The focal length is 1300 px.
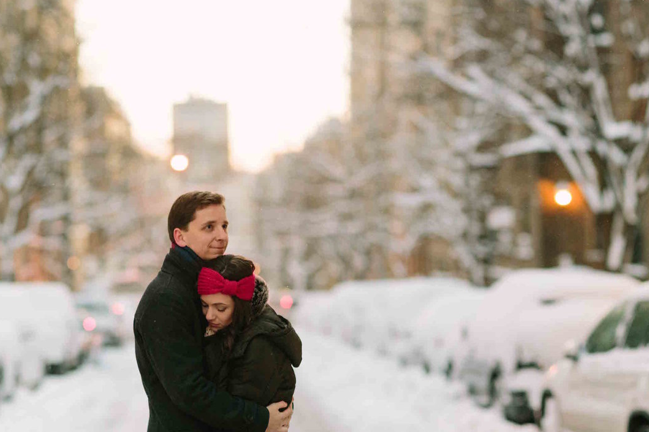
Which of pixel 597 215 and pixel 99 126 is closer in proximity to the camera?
pixel 597 215

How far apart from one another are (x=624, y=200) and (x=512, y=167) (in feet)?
59.9

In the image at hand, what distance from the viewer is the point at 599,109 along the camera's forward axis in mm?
21845

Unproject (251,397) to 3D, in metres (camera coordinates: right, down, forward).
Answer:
(-0.26, 0.66, 4.71)

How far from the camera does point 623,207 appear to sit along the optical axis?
72.0 feet

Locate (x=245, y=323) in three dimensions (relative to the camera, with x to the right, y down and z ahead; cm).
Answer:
(-29, 40, 479)

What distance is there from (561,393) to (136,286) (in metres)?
40.6

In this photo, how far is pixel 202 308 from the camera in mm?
4778

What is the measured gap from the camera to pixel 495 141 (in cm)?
4227

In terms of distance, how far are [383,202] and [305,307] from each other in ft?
22.1

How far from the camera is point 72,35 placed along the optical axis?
114ft

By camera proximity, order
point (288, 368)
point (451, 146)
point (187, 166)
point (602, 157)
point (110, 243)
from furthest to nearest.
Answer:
point (110, 243), point (451, 146), point (187, 166), point (602, 157), point (288, 368)

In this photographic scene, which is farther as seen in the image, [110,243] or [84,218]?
[110,243]

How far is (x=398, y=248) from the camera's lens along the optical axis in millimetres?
56739

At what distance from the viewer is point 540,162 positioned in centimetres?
3699

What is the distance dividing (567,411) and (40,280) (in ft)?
184

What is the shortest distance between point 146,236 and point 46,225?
15.5 metres

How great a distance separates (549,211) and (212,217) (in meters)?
33.6

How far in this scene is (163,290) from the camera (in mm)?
4677

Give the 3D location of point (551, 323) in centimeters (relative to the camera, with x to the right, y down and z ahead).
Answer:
(264, 126, 1539)

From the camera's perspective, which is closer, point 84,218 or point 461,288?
point 461,288

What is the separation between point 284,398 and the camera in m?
4.81

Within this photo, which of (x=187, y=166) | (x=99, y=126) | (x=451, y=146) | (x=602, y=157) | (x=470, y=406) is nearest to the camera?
(x=470, y=406)
